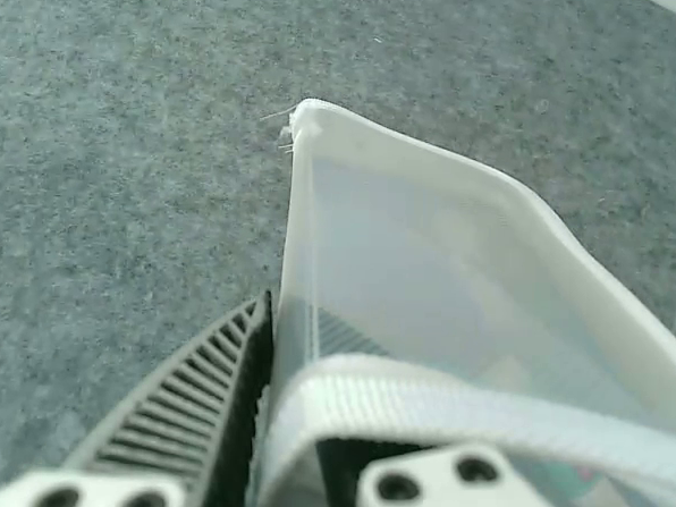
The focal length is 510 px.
> From where this photo was taken, how far away is the spot at pixel (349,451)? Answer in inches. Number only.
3
> Distance between the spot at pixel (317,457) and the spot at pixel (176,87) please
Answer in inches. Number only.
10
> 30 inches: is the spot at pixel (584,75) farther than that from the camera?
no
> Which is more close to camera, the spot at pixel (228,72) or the spot at pixel (317,457)?
spot at pixel (317,457)
> How far from the camera would you say the spot at pixel (506,55) is? Answer in inches. Number only.
14
> distance camera the spot at pixel (176,87)
Answer in inches. Number only.
11
> Quick sanity check: the spot at pixel (113,66) more than 5 inches out from the camera?
yes
